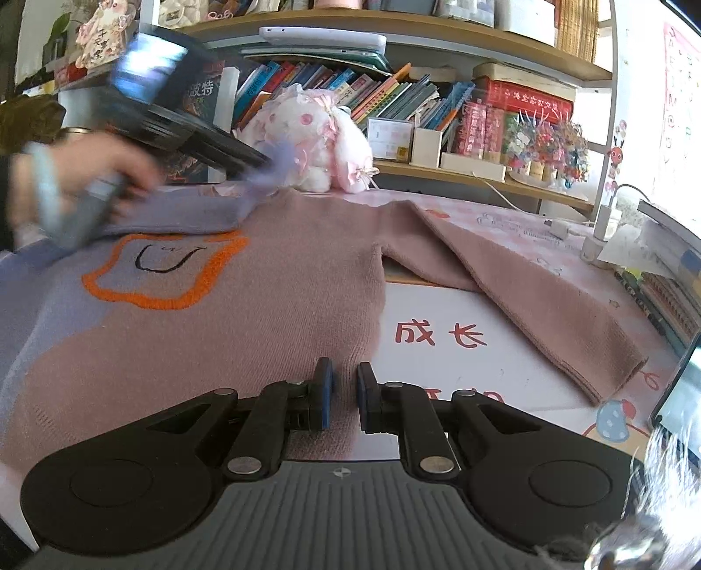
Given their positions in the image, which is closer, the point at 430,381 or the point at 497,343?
the point at 430,381

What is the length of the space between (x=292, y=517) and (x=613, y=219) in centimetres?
48.4

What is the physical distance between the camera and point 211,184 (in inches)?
20.27

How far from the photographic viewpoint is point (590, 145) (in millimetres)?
468

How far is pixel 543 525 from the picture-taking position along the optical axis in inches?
1.38

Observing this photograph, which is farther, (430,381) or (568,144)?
(568,144)

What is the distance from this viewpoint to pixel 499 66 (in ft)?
1.511

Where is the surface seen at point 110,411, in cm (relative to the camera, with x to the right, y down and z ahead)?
(-10.4, 5.4, 11.5)

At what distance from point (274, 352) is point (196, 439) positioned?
95 millimetres

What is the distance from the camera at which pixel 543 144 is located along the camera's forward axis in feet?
1.602

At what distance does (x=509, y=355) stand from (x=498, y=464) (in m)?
0.161

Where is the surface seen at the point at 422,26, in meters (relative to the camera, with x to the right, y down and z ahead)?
(0.145, -0.460, 0.414)

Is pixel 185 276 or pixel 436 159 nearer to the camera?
pixel 185 276

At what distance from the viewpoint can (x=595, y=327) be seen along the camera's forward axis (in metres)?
0.190

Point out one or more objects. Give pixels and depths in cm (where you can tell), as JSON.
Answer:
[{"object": "pink-brown sweater", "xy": [285, 285], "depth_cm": 20.2}, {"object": "orange outline motif", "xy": [166, 272]}, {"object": "pink plush toy", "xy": [315, 135], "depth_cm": 44.9}, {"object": "bookshelf", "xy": [437, 105], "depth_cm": 53.1}]

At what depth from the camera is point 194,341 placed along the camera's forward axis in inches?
6.27

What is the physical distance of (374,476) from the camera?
2.12 inches
